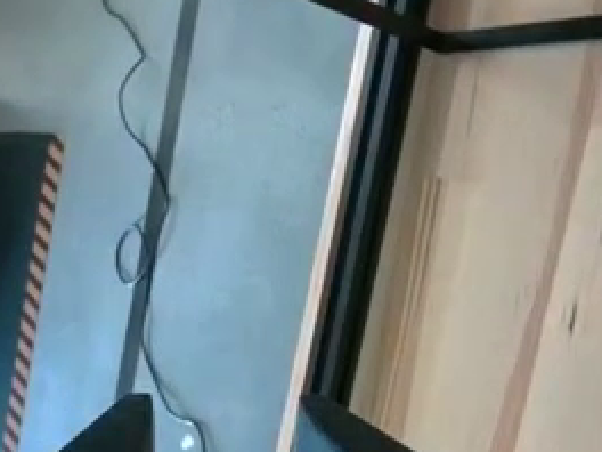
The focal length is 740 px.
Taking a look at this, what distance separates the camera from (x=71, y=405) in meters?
2.10

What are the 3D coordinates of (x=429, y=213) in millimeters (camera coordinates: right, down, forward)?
(65, -6, 411)

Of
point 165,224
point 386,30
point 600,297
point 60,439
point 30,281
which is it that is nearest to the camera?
point 600,297

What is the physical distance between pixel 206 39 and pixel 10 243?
3.588ft

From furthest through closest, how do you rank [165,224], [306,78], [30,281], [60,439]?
[30,281]
[60,439]
[165,224]
[306,78]

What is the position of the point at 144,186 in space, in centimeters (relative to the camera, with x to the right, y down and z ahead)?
(-43.0, -10.9, 199.9)

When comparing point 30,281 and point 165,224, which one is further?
point 30,281

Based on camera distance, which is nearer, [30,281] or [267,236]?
[267,236]

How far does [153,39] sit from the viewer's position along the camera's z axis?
205.2 centimetres

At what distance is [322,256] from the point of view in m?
0.44

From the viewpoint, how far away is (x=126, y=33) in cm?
215.3

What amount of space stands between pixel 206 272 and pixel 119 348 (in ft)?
1.30

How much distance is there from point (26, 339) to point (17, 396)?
19.9cm

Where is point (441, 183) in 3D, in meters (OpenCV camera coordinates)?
(0.071, -0.021, 0.410)

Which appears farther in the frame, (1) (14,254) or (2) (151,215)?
(1) (14,254)

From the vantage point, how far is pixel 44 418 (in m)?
2.20

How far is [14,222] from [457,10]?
231.8 centimetres

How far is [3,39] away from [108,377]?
4.736ft

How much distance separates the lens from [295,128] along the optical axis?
1660 millimetres

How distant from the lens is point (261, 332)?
64.68 inches

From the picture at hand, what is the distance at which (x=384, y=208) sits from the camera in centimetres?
42.5

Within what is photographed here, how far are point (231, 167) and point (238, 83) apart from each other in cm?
20.4

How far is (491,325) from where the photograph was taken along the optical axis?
1.244ft
